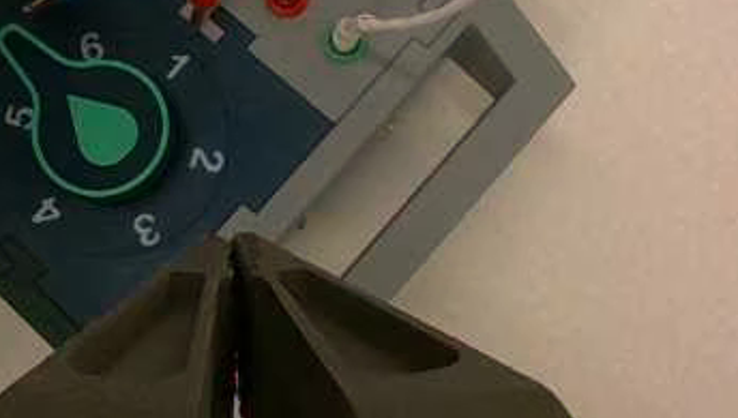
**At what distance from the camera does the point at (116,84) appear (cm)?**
25.7 centimetres

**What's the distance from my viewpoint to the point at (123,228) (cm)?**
27.2 centimetres

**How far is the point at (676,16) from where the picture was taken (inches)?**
15.2 inches

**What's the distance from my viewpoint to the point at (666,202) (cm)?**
37.8 centimetres

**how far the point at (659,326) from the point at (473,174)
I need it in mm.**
127 millimetres

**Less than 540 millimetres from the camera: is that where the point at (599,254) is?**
yes

